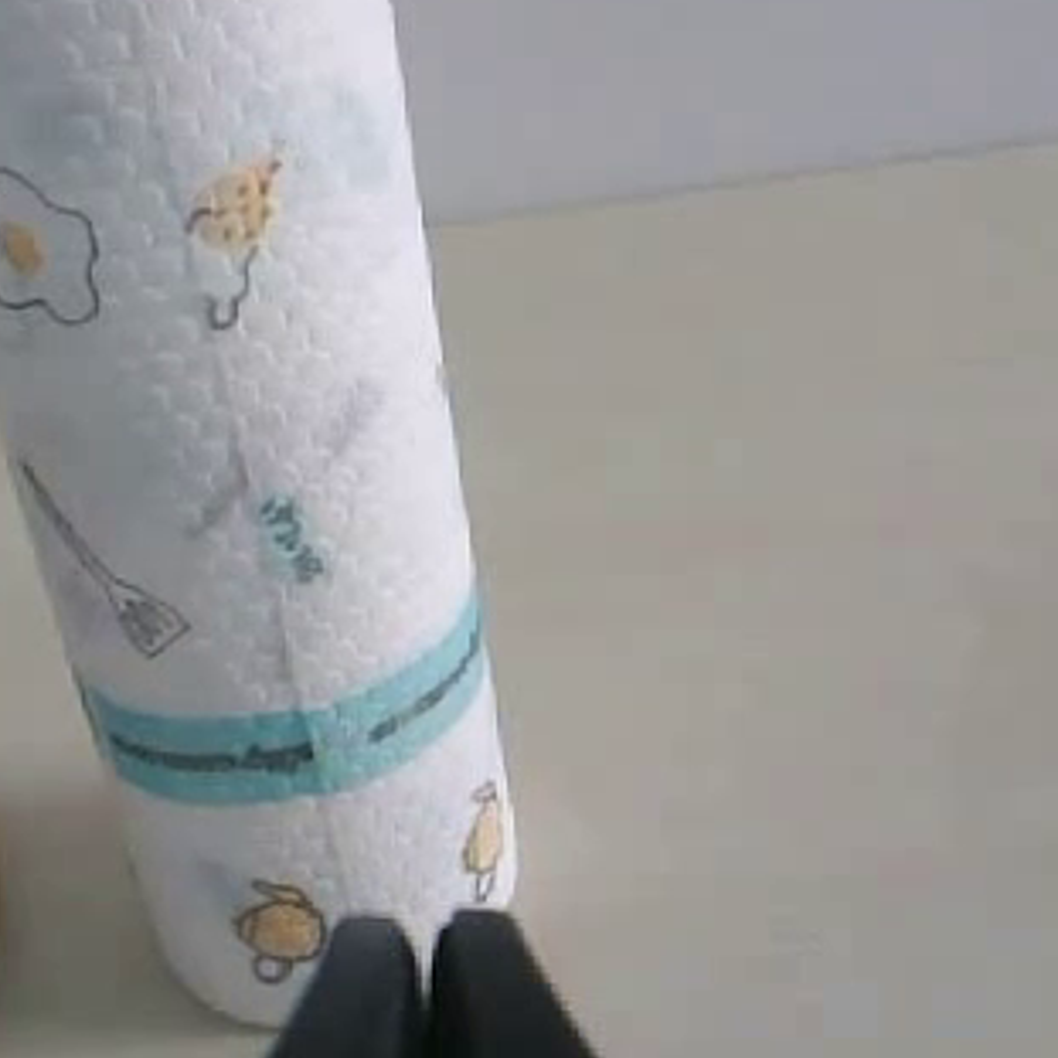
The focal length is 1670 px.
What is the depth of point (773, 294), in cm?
59.6
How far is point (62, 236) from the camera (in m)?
0.252
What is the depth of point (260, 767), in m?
0.308
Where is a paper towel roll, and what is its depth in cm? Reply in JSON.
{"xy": [137, 45], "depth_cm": 23.6}
